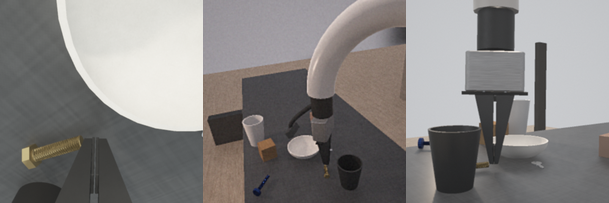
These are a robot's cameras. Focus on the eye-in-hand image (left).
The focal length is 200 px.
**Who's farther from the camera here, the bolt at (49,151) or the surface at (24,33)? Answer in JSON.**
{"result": "bolt at (49,151)"}

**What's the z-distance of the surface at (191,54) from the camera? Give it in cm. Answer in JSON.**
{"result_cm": 10.9}

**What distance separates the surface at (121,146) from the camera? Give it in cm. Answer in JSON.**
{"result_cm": 15.2}

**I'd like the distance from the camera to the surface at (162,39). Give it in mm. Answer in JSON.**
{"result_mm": 104}

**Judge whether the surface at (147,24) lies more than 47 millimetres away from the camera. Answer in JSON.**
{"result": true}

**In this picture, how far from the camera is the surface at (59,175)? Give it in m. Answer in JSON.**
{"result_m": 0.172}

